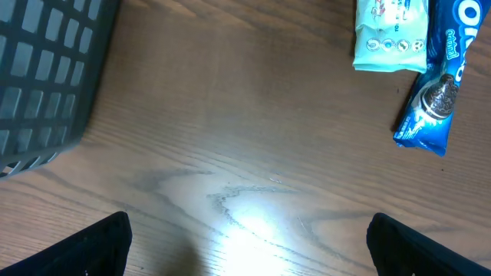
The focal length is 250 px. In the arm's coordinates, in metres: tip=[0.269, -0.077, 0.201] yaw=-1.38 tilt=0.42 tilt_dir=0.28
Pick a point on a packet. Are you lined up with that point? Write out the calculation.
Packet: at (391, 29)
Going straight down, the gripper lands at: (252, 159)
Gap right in the picture ≈ 0.145 m
Gap up in the picture ≈ 0.143 m
Picture right, in the arm's axes = (cos(yaw), sin(yaw)) = (cos(-1.38), sin(-1.38)) = (0.190, -0.982)
Picture up, in the arm's axes = (-sin(yaw), cos(yaw)) = (0.982, 0.190)
Move = gap right * picture right + gap up * picture up = 0.145 * (0.190, -0.982) + 0.143 * (0.982, 0.190) = (0.168, -0.115) m
Target = tip + move = (0.269, -0.077) + (0.168, -0.115) = (0.437, -0.192) m
Distance to move = sqrt(0.168^2 + (-0.115)^2) = 0.204 m
Lined up (within 0.02 m)? 0.204 >= 0.02, so no
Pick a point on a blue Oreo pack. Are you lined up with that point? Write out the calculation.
Blue Oreo pack: at (457, 16)
Going straight down, the gripper lands at: (252, 159)
Gap right in the picture ≈ 0.202 m
Gap up in the picture ≈ 0.150 m
Picture right, in the arm's axes = (cos(yaw), sin(yaw)) = (cos(-1.38), sin(-1.38)) = (0.190, -0.982)
Picture up, in the arm's axes = (-sin(yaw), cos(yaw)) = (0.982, 0.190)
Move = gap right * picture right + gap up * picture up = 0.202 * (0.190, -0.982) + 0.150 * (0.982, 0.190) = (0.186, -0.170) m
Target = tip + move = (0.269, -0.077) + (0.186, -0.170) = (0.455, -0.247) m
Distance to move = sqrt(0.186^2 + (-0.170)^2) = 0.252 m
Lined up (within 0.02 m)? 0.252 >= 0.02, so no
